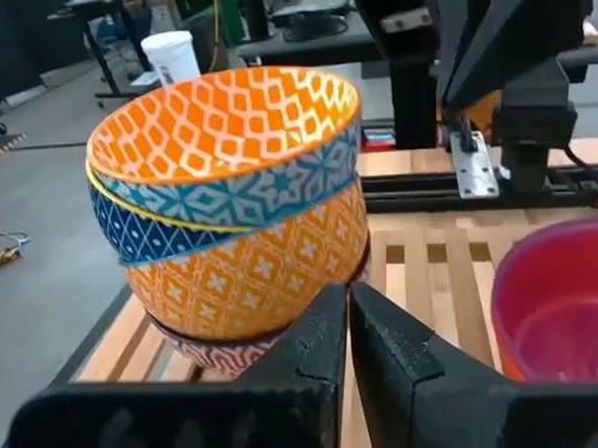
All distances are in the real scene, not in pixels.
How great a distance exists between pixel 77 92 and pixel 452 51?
5391mm

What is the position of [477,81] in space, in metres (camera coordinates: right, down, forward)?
(0.087, -0.070, 0.194)

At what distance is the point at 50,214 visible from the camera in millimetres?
2637

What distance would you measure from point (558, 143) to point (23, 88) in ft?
18.157

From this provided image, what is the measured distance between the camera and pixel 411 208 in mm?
563

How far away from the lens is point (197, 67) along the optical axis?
11.502 feet

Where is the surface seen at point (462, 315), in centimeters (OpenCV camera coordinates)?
(17.1, 9.6, 41.5)

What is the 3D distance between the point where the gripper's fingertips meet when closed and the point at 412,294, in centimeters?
36.7

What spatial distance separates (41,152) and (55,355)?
97.02 inches

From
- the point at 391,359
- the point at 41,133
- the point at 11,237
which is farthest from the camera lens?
the point at 41,133

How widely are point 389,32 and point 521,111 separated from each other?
261mm

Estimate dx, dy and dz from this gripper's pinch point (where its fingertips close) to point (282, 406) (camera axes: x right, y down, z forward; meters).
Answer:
(-0.015, -0.004, -0.074)

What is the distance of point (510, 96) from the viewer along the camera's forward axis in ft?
1.508

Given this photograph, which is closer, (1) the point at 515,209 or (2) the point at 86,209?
(1) the point at 515,209

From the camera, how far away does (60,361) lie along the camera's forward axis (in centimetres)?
163.8

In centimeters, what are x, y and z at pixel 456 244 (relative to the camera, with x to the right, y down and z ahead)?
(19.6, 2.6, 49.7)

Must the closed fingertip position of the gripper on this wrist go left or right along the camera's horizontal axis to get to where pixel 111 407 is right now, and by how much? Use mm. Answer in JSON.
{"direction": "left", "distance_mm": 30}

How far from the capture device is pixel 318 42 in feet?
2.978

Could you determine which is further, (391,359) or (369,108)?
(369,108)

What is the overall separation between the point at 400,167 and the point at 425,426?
2.098ft

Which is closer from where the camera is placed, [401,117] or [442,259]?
[442,259]

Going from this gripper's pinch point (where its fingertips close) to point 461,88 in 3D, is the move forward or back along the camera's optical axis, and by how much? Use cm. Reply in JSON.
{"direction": "forward", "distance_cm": 8.3}

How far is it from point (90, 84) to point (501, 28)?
5.583 meters

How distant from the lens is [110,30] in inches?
166.14

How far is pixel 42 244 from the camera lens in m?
2.372

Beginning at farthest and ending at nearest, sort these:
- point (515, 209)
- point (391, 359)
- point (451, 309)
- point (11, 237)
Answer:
point (11, 237)
point (515, 209)
point (451, 309)
point (391, 359)

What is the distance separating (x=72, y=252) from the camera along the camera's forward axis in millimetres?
2256
